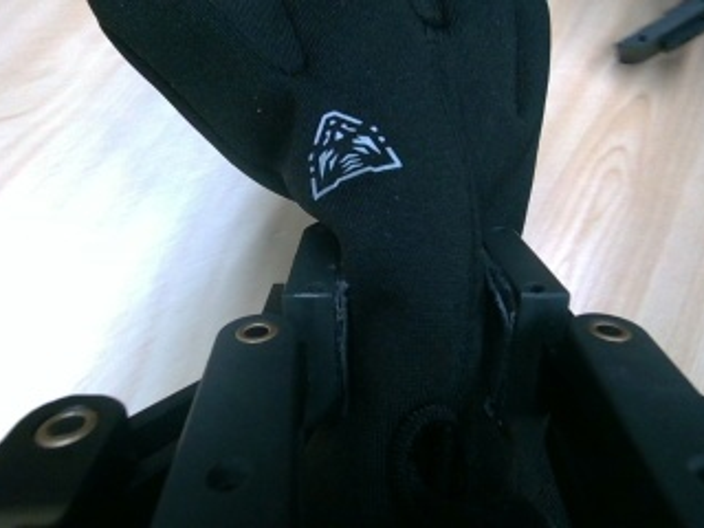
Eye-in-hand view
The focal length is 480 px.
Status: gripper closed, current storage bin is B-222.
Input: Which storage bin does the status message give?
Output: Bin B-222
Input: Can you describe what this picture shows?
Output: A black gripper is holding a dark fabric item, which looks like a glove, above a light surface with a grain pattern.
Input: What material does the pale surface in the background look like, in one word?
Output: Wood
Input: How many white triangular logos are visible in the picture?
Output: There is one white triangular logo.
Input: Work out how far the small white emblem seen at <350, 157> is from the camera's viewpoint. I need it in metres. Format: JSON
Output: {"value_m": 0.092}
Input: Distance from the small white emblem seen at <350, 157> to point <610, 89>, in metres? Format: JSON
Output: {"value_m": 0.222}
Input: Is point <676, 357> in front of point <476, 238>, as seen from the camera? Format: JSON
Output: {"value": false}
